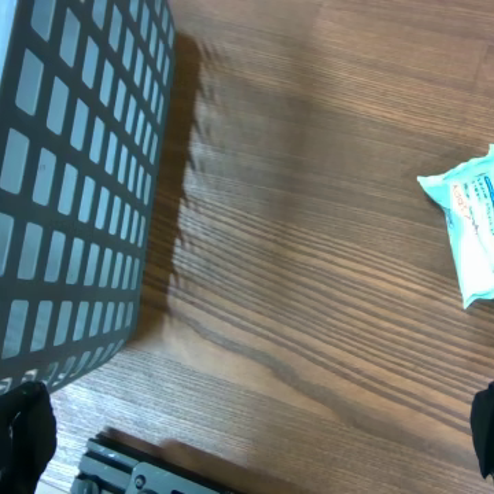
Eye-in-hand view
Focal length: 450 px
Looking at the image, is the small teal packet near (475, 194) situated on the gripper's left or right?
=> right
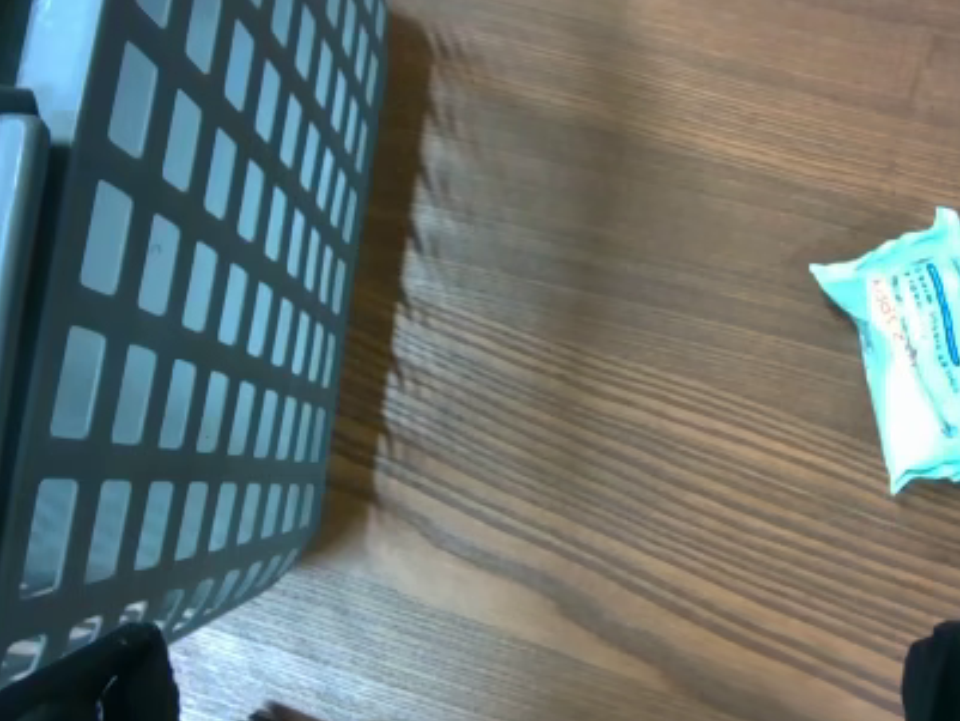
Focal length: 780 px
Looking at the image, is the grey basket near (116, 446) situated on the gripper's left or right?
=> left
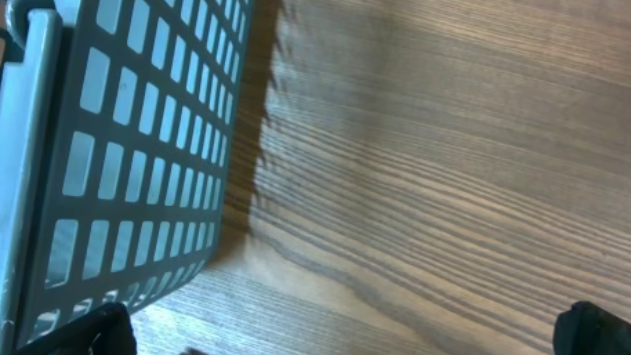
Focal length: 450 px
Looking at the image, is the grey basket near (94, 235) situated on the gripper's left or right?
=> left
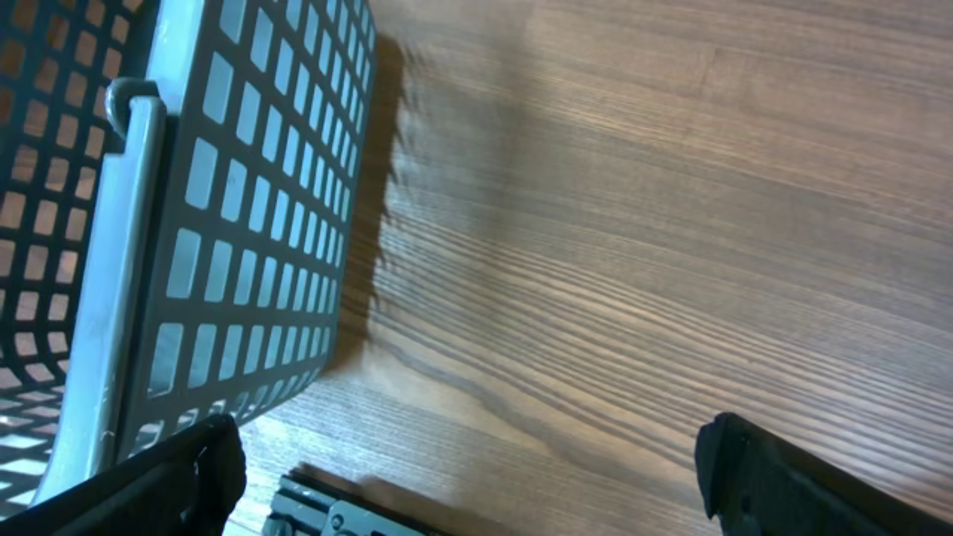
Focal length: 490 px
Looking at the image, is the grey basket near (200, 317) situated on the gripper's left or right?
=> left
